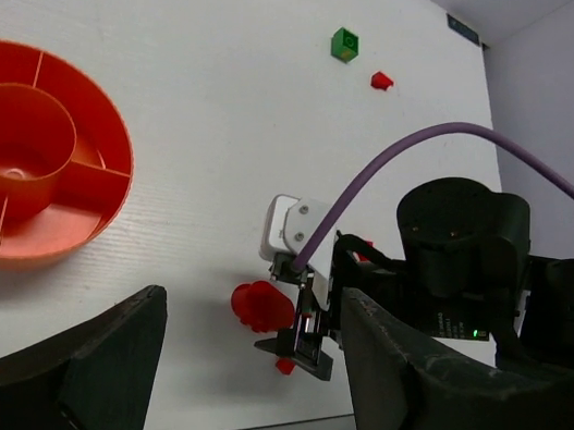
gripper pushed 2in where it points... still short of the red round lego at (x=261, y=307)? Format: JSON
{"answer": true}
